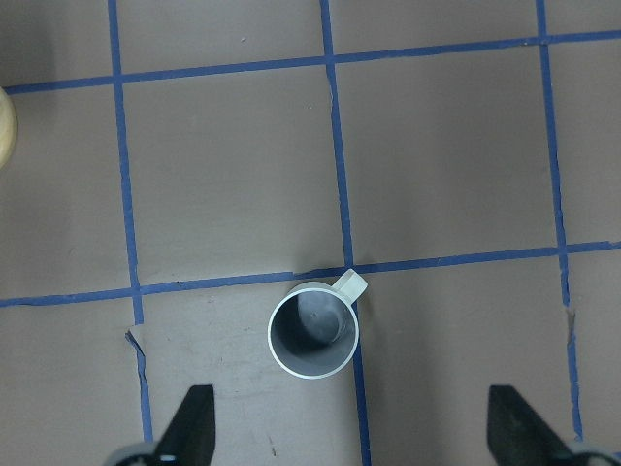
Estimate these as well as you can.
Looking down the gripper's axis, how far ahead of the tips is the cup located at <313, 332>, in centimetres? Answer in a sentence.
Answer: The remaining forward travel before the fingers are even with the cup located at <313, 332> is 33.3 centimetres.
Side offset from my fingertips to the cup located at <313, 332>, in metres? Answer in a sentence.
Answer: Measured sideways from the fingers, the position of the cup located at <313, 332> is 0.014 metres to the left.
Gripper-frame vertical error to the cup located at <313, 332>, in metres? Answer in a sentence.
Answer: For the arm to point straight at the cup located at <313, 332>, its up/down shift in the gripper's own frame is 0.089 metres down.
